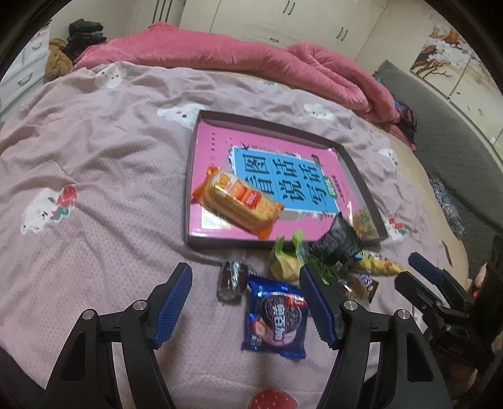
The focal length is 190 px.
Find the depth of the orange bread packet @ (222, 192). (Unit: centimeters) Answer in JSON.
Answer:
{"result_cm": 20.4}
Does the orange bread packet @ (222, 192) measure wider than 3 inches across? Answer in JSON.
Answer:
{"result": false}
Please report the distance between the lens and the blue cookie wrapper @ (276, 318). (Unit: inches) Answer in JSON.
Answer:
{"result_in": 6.0}
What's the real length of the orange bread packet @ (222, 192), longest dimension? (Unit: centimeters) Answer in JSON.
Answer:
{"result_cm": 9.1}
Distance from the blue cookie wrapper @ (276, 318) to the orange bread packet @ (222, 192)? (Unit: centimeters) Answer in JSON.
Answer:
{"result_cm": 13.7}
